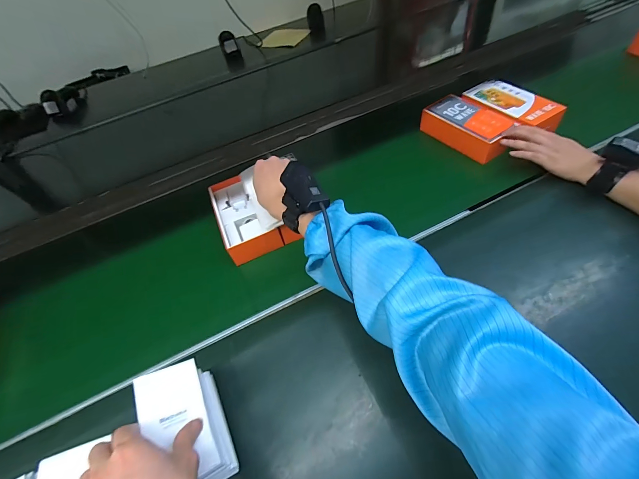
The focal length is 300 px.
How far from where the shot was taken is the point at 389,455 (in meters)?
0.359

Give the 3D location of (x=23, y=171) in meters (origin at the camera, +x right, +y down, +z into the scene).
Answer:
(-0.946, -0.216, 0.959)

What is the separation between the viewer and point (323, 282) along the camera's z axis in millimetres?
385

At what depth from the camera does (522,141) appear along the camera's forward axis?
0.568 metres

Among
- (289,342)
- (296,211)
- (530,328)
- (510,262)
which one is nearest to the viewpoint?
(530,328)

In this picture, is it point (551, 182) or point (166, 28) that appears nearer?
point (551, 182)

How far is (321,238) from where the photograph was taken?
34.6 cm

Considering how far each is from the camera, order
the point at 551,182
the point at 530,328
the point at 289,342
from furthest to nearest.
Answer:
the point at 551,182
the point at 289,342
the point at 530,328

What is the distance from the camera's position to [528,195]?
1.795ft

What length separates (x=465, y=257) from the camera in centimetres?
53.4

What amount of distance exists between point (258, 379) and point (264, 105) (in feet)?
3.943

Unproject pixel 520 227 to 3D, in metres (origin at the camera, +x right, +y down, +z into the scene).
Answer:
(0.352, -0.021, 0.526)

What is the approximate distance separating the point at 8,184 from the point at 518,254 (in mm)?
1448

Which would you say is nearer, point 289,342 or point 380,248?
point 380,248

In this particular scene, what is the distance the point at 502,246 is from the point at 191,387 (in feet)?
1.719

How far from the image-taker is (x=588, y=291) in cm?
44.9

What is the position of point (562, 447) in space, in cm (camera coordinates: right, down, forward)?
(12.7, 10.8, 15.7)

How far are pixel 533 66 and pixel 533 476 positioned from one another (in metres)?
2.139

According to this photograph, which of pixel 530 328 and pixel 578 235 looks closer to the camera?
pixel 530 328

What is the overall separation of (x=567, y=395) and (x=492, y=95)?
0.706 m

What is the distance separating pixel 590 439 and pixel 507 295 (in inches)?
14.45

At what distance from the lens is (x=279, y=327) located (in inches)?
18.76

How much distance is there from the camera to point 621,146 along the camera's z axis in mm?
493
